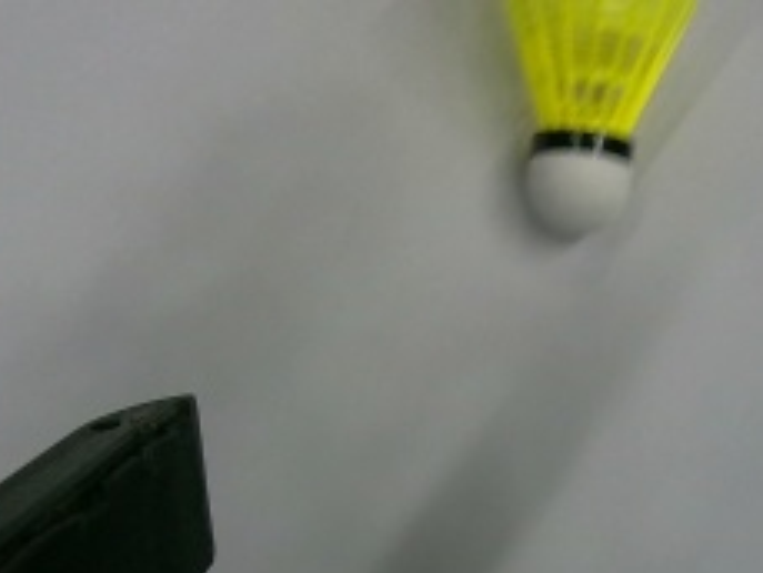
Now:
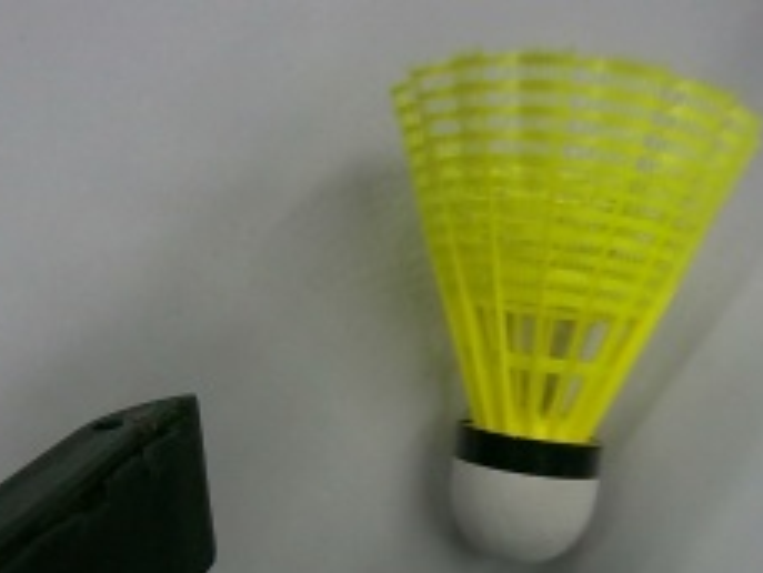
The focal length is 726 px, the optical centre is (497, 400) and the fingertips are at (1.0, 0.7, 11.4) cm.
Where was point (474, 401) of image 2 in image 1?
[546, 113]
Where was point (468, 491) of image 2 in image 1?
[540, 177]
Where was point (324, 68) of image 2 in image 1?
out of view
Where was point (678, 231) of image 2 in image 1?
out of view
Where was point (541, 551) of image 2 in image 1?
[595, 220]
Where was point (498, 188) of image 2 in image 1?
out of view
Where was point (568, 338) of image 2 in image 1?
[612, 55]
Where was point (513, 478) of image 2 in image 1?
[575, 159]
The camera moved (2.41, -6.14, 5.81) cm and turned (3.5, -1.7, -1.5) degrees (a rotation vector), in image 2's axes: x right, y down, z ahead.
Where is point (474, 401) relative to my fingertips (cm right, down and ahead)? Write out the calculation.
Match in image 1: (546, 113)
Lens distortion: small
Corrected for the turn = (546, 113) rotated by (-3.5, 1.7, 1.5) degrees = (573, 164)
Shift in y = 164 - 401 = -237 px
Pixels from centre = 164 - 400 = -236 px
Depth = (focal length * move down - pixels from centre * move ahead) / shift = (726 * (-6.14) - (-236) * 5.81) / (-237) = (-4457.64 - (-1371.16)) / (-237) = -3086.48 / (-237) = 13.0 cm
Right of the camera = (x - centre x) * depth / focal length = (474 - 497) * 13.0 / 726 = -0.4 cm
Down from the camera = (y - centre y) * depth / focal length = (401 - 400) * 13.0 / 726 = 0.0 cm
Offset = (right, down, depth) - fingertips = (-0.4, 0.0, 13.0) - (1.0, 0.7, 11.4) = (-1.4, -0.7, 1.6) cm
Between the fingers? no
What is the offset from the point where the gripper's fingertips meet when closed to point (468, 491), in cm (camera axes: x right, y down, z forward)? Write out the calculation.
Match in image 1: (540, 177)
Lens distortion: small
Corrected for the turn = (540, 177) rotated by (-3.5, 1.7, 1.5) degrees = (566, 226)
Shift in y = 226 - 491 = -265 px
Pixels from centre = 226 - 400 = -174 px
Depth = (focal length * move down - pixels from centre * move ahead) / shift = (726 * (-6.14) - (-174) * 5.81) / (-265) = (-4457.64 - (-1010.94)) / (-265) = -3446.7 / (-265) = 13.0 cm
Right of the camera = (x - centre x) * depth / focal length = (468 - 497) * 13.0 / 726 = -0.5 cm
Down from the camera = (y - centre y) * depth / focal length = (491 - 400) * 13.0 / 726 = 1.6 cm
Offset = (right, down, depth) - fingertips = (-0.5, 1.6, 13.0) - (1.0, 0.7, 11.4) = (-1.5, 0.9, 1.6) cm
Between the fingers? maybe
